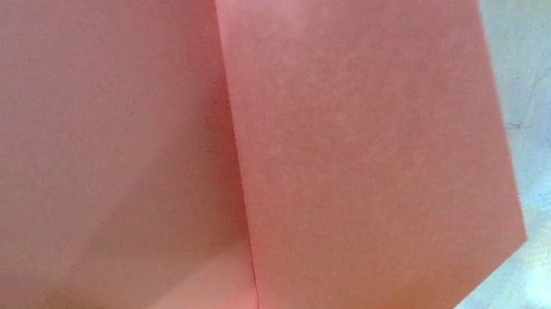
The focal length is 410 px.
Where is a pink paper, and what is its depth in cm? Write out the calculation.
Location: (383, 206)
Endpoints: (240, 164), (502, 127)
Span in pixels = √((502 - 240)² + (164 - 127)²) = 265 px
True span ≈ 5.2 cm
Distance = focal length · true span / span in pixels = 410 · 5.2 / 265 = 8.0 cm
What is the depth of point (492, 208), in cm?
8.3
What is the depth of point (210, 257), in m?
0.084
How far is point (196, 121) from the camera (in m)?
0.069
